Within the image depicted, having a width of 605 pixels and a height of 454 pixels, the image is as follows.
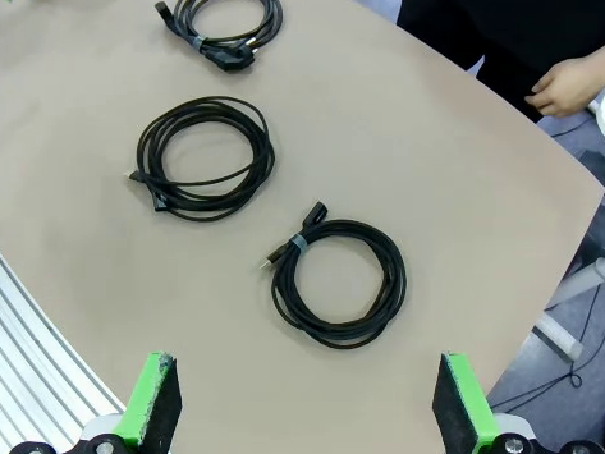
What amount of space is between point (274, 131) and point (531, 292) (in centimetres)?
36.0

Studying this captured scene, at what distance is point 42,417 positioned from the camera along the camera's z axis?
551 mm

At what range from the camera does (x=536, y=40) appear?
2.050ft

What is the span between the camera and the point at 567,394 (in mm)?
1244

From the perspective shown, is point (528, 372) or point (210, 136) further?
point (528, 372)

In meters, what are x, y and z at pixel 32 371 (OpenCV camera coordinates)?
(-0.395, 0.208, 0.575)

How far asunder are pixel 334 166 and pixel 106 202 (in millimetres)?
272

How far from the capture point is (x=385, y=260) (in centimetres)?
48.5

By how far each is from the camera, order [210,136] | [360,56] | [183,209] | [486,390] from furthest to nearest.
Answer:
[360,56] → [210,136] → [183,209] → [486,390]

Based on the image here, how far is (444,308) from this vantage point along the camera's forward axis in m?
0.479

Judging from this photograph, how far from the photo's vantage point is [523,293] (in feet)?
1.600

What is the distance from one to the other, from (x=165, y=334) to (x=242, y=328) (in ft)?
0.269

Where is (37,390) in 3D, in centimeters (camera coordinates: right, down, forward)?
(-38.4, 23.4, 56.5)

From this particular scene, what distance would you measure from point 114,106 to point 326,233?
327 millimetres

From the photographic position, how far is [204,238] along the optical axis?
50.0 cm

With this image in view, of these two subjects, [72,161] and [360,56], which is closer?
[72,161]

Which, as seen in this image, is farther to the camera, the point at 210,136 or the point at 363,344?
the point at 210,136

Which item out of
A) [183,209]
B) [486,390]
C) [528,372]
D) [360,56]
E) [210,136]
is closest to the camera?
[486,390]

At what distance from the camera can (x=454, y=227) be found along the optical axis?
1.687 ft

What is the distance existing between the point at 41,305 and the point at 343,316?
1.120 feet

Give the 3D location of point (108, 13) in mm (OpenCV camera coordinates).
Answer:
(-301, -338, 629)

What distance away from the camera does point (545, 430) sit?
1207 millimetres

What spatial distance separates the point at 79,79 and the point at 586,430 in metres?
1.629
